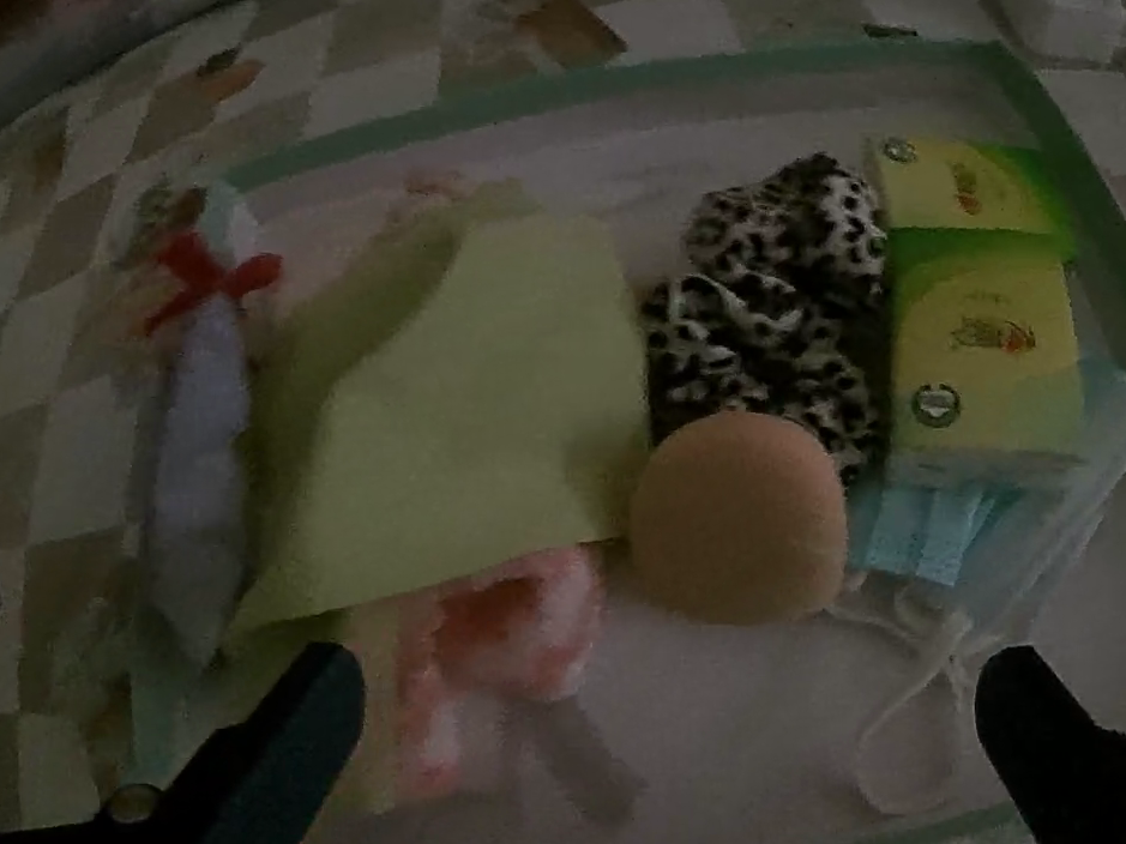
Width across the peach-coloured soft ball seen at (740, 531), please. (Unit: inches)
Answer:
About 2.0 in across.
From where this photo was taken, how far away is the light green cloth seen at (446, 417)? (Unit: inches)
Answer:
About 6.2 in.
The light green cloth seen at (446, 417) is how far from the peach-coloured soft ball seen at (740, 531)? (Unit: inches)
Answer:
approx 2.8 in
